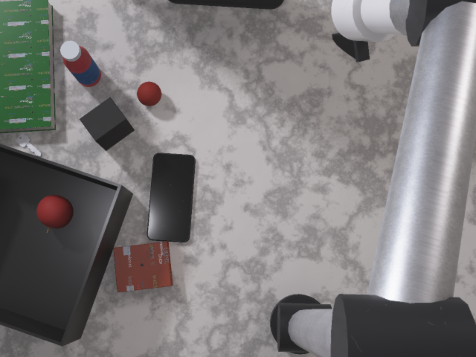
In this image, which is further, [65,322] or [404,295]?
[65,322]

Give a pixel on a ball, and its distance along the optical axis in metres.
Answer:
[149, 94], 1.134 metres

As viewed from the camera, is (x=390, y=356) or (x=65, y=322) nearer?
(x=390, y=356)

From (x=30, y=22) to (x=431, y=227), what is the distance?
921 mm

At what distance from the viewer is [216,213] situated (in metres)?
1.148

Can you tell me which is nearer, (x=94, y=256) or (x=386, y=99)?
(x=94, y=256)

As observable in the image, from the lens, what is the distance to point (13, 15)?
1.165m

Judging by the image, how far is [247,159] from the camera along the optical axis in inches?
45.73

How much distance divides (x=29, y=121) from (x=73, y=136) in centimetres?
7.8

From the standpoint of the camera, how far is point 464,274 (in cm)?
113.6

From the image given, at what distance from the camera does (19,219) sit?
3.748ft

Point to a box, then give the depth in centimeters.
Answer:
(143, 266), 110.6 centimeters

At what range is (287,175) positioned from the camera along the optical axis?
1158 millimetres

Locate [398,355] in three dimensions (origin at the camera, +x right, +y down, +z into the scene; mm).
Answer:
(97, 107, 399)

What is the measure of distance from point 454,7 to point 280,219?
0.637m

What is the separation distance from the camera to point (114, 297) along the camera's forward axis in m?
1.128

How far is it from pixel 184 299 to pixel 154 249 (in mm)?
102

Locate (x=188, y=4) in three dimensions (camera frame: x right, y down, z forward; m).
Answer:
(-0.090, -0.315, 1.200)

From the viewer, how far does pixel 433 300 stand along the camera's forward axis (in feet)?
1.397
